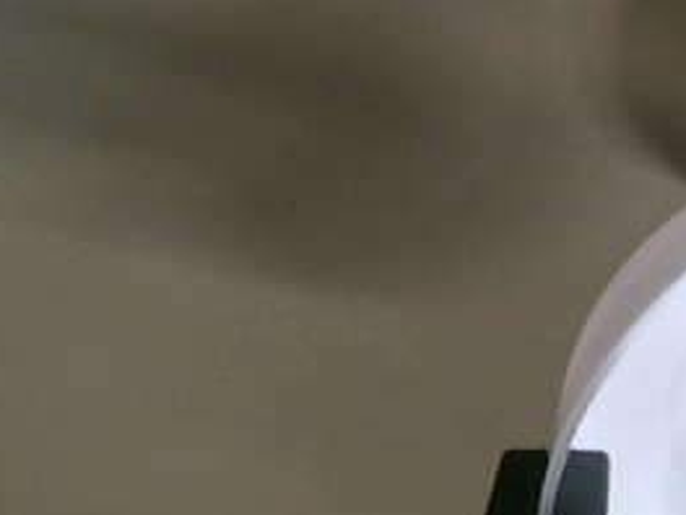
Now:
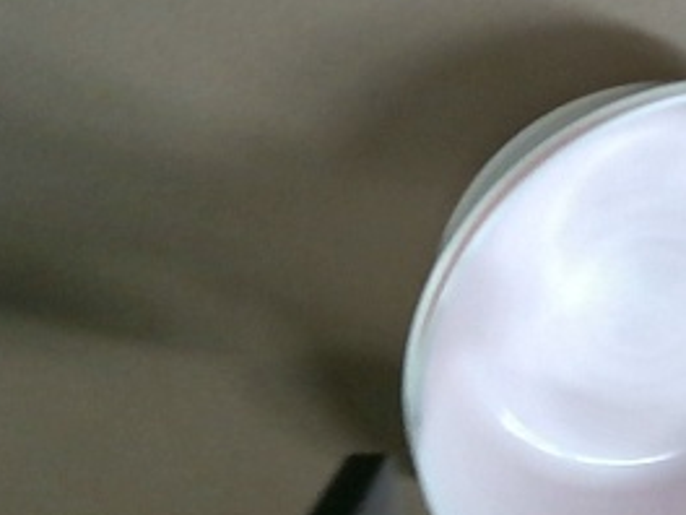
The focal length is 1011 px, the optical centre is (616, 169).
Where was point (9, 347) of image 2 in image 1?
[413, 83]
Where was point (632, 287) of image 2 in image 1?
out of view
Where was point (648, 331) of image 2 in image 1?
out of view
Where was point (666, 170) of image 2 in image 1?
out of view
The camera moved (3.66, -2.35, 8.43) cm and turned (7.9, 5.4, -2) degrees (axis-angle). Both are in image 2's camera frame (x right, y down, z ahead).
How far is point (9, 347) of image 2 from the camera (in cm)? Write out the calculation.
Match in image 1: (413, 83)
Lens distortion: too large to triangulate
Depth by eye: about 20.2 cm
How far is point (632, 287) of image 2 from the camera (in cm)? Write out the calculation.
Match in image 1: out of view, so can't triangulate
Depth by eye: about 22.2 cm
